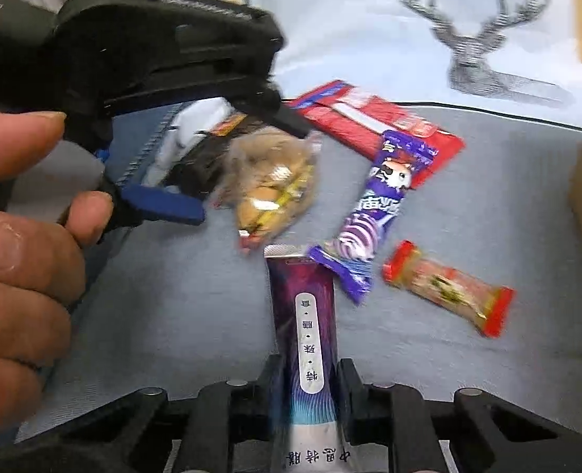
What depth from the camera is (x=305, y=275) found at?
16.3 centimetres

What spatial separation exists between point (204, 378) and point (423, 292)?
0.123 m

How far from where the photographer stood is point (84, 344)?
220 mm

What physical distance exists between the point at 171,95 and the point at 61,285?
8.5 cm

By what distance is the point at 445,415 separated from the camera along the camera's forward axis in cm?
8.0

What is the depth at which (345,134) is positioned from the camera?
0.289 meters

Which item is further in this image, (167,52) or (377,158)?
(377,158)

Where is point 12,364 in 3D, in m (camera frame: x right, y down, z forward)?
(-0.070, 0.030, 0.077)

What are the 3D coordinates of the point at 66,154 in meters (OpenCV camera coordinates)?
(-0.081, -0.031, 0.123)

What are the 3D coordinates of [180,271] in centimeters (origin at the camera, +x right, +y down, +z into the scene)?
(-7.2, 2.2, 25.0)

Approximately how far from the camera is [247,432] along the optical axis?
0.086 metres

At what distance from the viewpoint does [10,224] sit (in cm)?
8.0

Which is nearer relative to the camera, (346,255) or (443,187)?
(346,255)

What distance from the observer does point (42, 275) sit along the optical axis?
0.089 meters

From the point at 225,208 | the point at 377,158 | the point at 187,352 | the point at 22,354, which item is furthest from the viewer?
the point at 225,208

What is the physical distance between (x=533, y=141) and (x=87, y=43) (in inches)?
11.67

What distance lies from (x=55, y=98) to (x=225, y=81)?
67 millimetres

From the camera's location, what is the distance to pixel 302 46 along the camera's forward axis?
420mm

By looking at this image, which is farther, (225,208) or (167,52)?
(225,208)

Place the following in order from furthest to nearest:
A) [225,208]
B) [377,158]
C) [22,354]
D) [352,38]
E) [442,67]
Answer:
[352,38] > [442,67] > [225,208] > [377,158] > [22,354]

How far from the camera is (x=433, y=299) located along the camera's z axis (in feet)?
0.629

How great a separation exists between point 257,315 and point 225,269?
4.2cm

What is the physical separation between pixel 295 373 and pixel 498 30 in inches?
16.34
